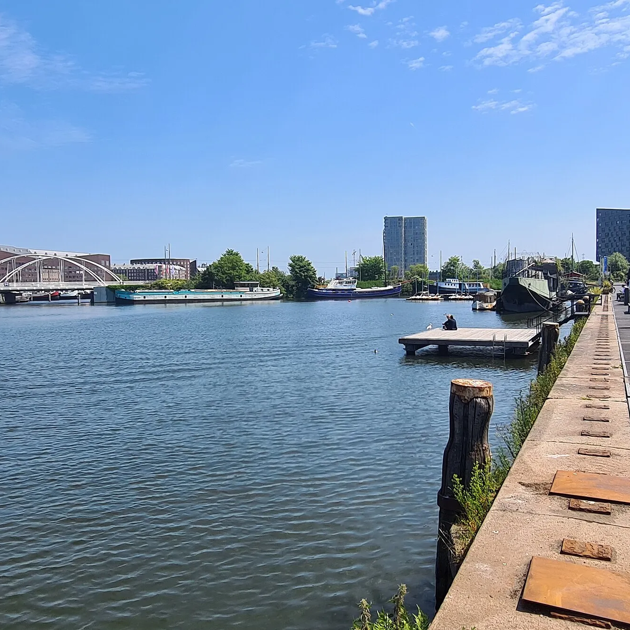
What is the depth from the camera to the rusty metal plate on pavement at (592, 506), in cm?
546.5
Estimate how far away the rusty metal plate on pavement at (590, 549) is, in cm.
458.6
